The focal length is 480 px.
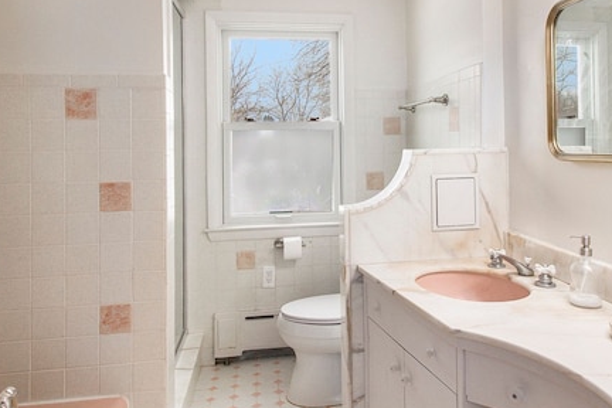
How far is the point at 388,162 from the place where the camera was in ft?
9.70

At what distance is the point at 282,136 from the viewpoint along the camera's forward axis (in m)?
2.98

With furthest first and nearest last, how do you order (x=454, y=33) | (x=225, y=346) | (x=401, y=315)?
(x=225, y=346), (x=454, y=33), (x=401, y=315)

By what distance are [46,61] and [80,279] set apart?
0.78m

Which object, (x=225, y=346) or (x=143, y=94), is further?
(x=225, y=346)

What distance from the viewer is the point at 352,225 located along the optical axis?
1822 millimetres

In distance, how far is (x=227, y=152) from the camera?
291 centimetres

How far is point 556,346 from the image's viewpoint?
1.01 metres

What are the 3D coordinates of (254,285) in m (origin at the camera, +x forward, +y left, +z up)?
(2.91, 0.30, -0.47)

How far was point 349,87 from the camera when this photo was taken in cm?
289

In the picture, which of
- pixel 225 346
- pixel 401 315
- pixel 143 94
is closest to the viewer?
pixel 401 315

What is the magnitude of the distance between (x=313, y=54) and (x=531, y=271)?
1.95m

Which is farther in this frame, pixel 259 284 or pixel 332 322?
pixel 259 284

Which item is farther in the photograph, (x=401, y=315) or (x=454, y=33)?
(x=454, y=33)

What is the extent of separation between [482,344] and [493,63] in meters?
1.18

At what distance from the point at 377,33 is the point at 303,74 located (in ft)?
1.72

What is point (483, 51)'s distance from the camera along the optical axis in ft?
6.11

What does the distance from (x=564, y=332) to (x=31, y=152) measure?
1768 mm

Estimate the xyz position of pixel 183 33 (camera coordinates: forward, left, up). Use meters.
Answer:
(2.78, 0.70, 0.98)

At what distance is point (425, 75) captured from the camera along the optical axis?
8.44ft

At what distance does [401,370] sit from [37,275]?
131cm

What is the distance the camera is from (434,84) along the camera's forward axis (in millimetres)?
2444

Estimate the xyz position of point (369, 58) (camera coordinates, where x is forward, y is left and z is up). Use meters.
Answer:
(2.90, -0.39, 0.90)
